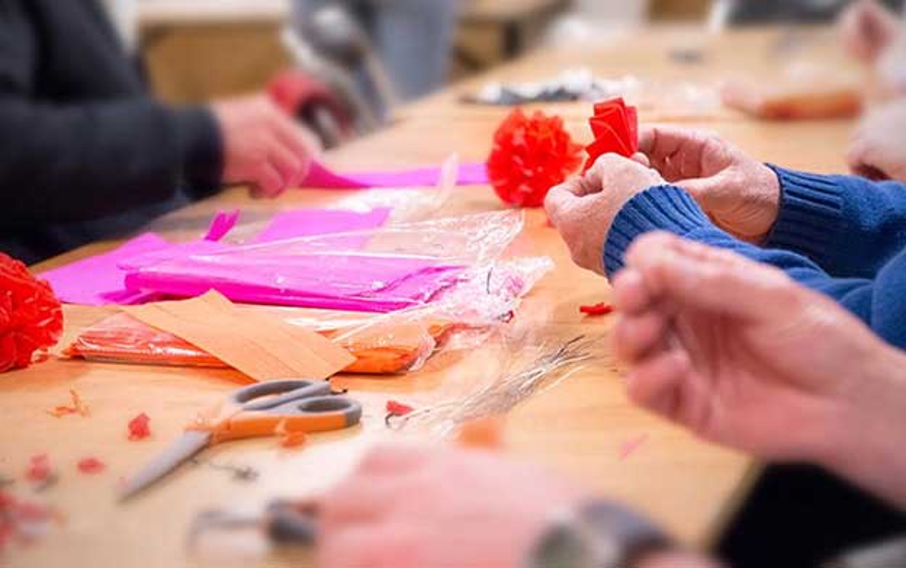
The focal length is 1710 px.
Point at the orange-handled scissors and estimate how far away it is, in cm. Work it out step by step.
Location: (256, 422)
Endpoints: (119, 497), (349, 398)
Apparent size = sqrt((349 - 119)**2 + (497 - 398)**2) = 250 px
True size ~ 18.0 cm
Distance = focal length * true size / apparent size = 1710 * 18.0 / 250 = 123.1 cm
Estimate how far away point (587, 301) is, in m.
1.484
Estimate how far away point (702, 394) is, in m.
1.100
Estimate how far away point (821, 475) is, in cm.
107.3
